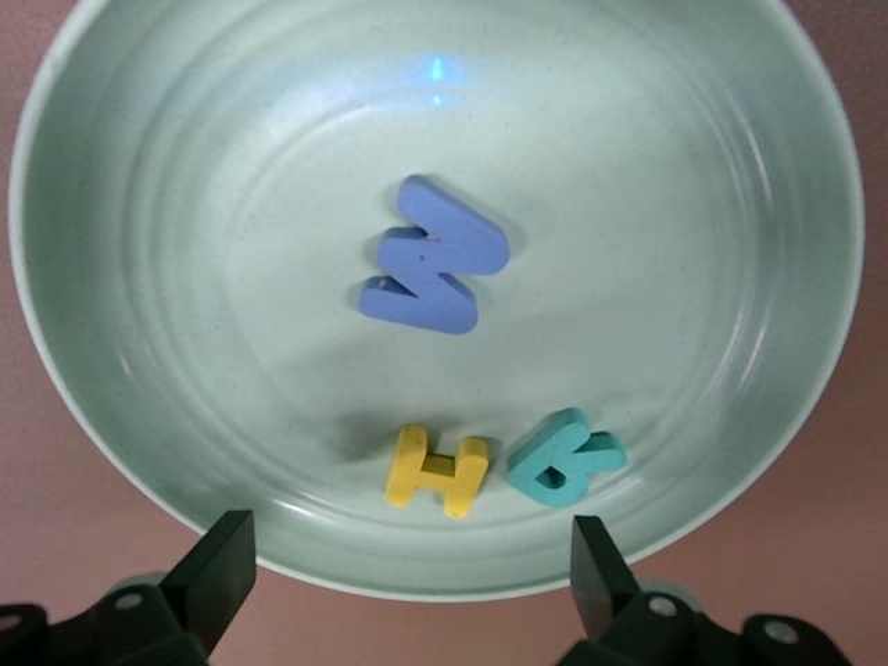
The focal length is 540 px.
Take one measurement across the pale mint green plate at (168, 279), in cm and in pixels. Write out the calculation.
Real span ≈ 19.4 cm
Edges: (21, 300), (855, 300)
Apparent span = 855 - 21 = 834 px
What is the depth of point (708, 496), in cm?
16.0
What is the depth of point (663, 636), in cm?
9.6
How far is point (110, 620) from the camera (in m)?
0.10
